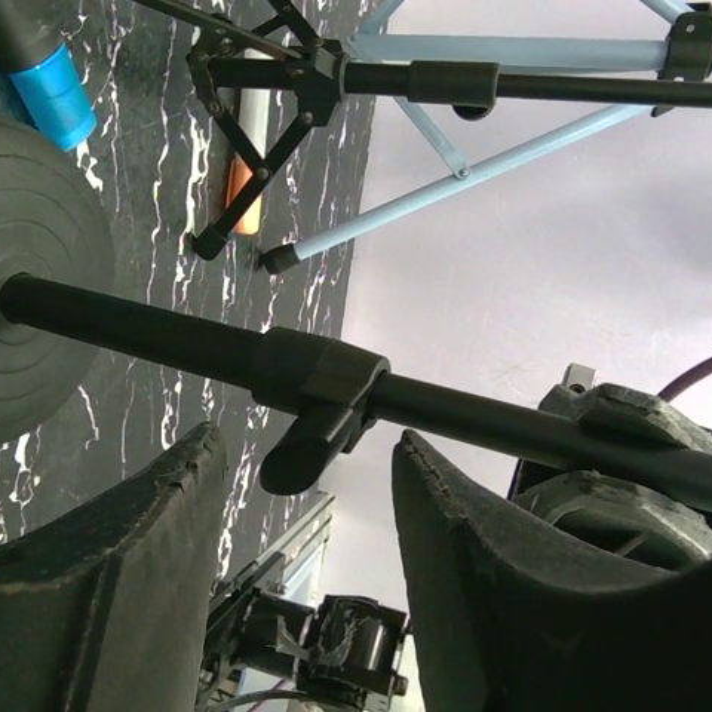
### What is the distance that the fingertips are from the small blue cylinder at pixel x=51, y=88? In centimeters, please. Just the number.
16.3

